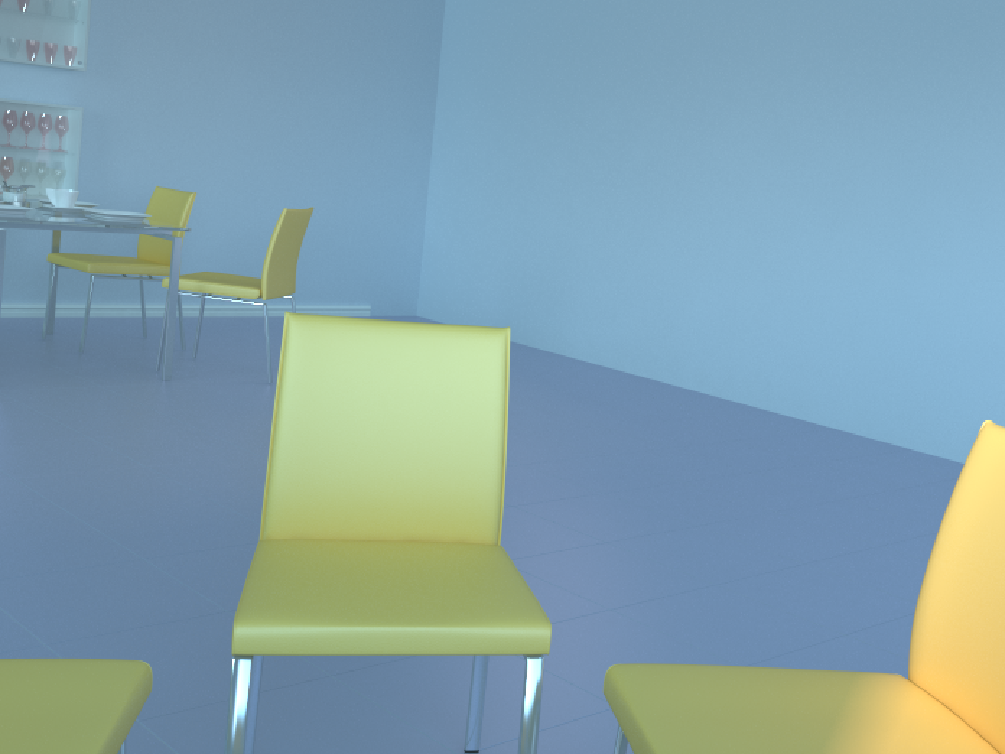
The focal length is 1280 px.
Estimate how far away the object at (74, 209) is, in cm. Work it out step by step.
Edges: (41, 207), (94, 208)
Actual size: about 21.5 cm
Apparent size = sqrt((94 - 41)^2 + (208 - 207)^2) = 53 px
Distance = focal length * actual size / apparent size = 1280 * 21.5 / 53 = 519.2 cm
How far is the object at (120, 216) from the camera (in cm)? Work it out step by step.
Edges: (85, 212), (147, 218)
Actual size: about 24.7 cm
Apparent size = sqrt((147 - 85)^2 + (218 - 212)^2) = 62 px
Distance = focal length * actual size / apparent size = 1280 * 24.7 / 62 = 509.9 cm
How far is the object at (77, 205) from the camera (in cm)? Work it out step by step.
Edges: (37, 203), (97, 206)
Actual size: about 25.3 cm
Apparent size = sqrt((97 - 37)^2 + (206 - 203)^2) = 60 px
Distance = focal length * actual size / apparent size = 1280 * 25.3 / 60 = 539.7 cm
